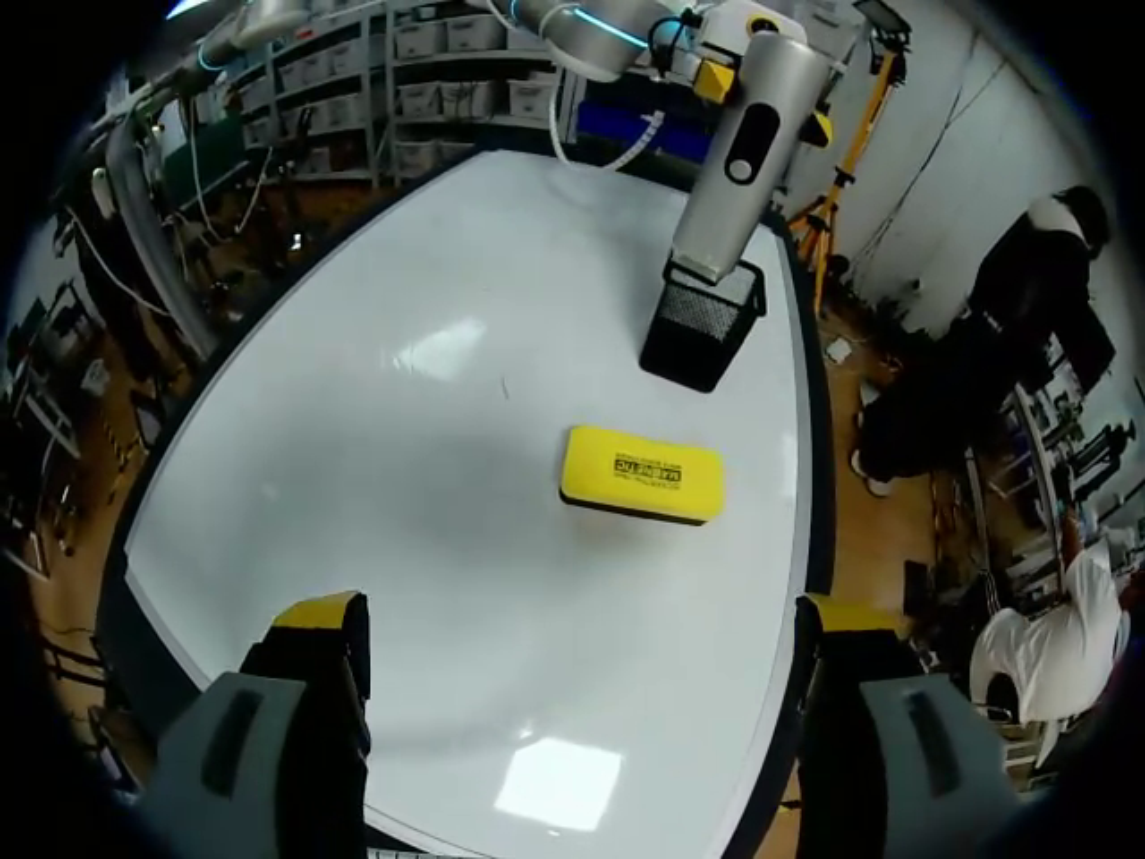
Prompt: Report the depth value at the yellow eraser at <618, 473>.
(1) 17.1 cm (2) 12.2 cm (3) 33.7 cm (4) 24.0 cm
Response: 4

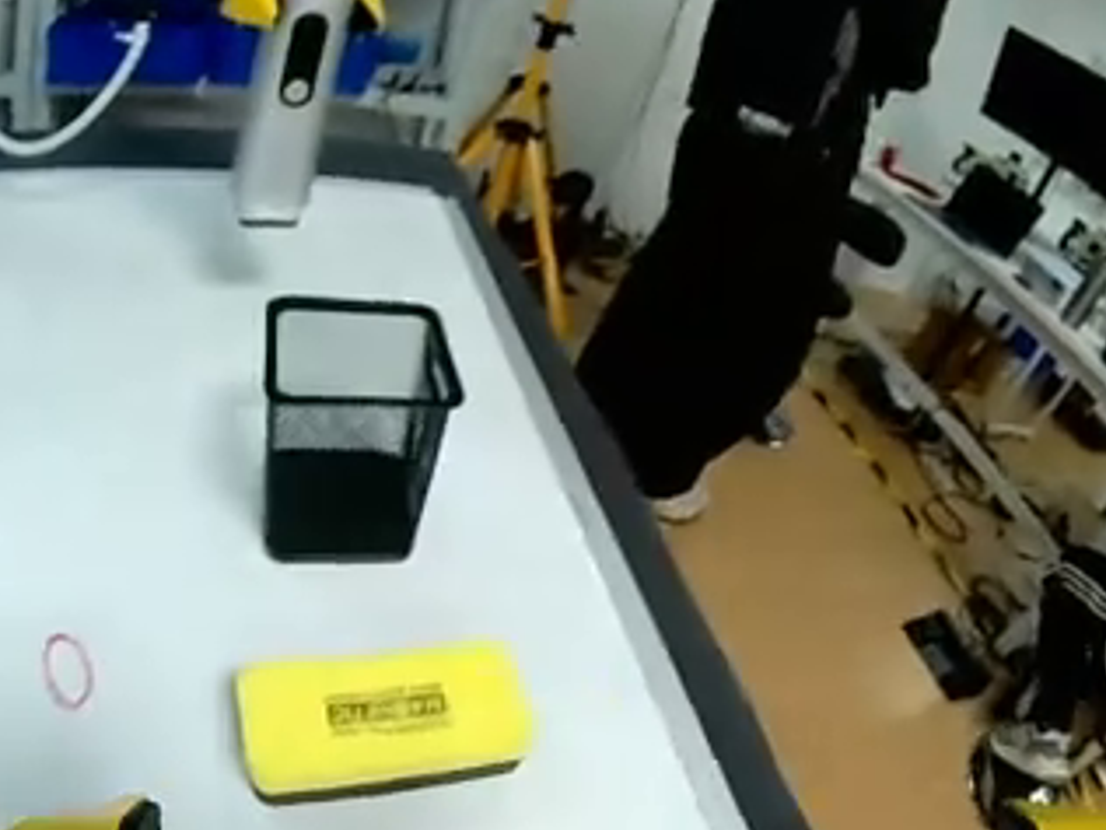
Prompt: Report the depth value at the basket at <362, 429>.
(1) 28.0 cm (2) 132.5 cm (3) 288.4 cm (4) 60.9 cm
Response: 1

